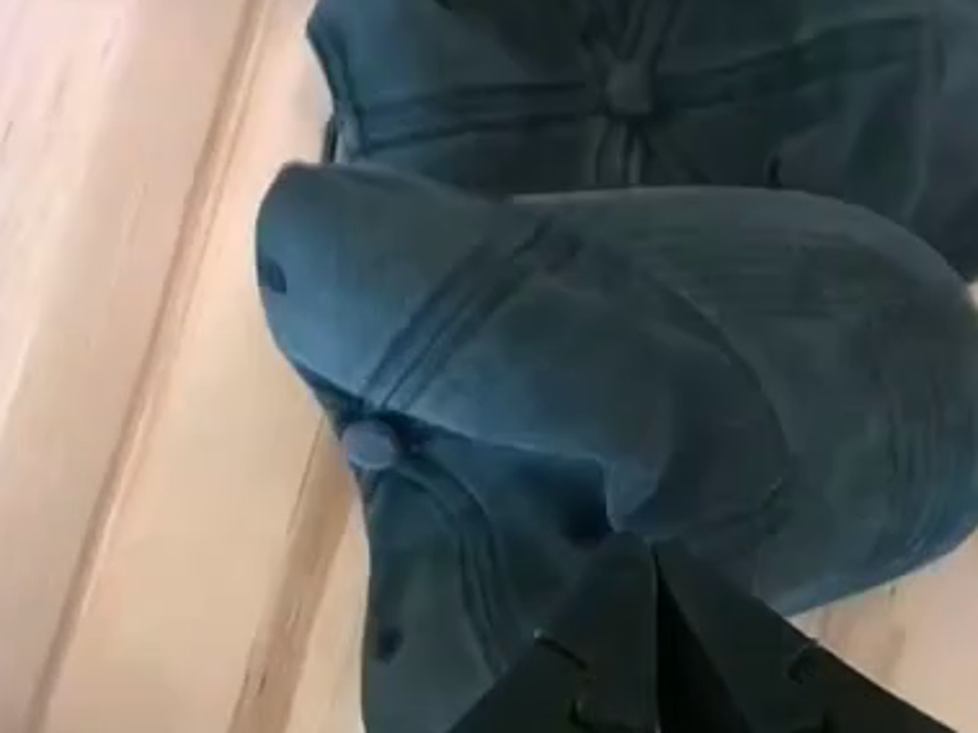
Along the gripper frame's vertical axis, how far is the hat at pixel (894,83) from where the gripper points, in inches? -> up: 2.7
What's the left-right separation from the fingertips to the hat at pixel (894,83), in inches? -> right: 3.7
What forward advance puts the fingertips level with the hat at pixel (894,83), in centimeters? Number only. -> 20.7
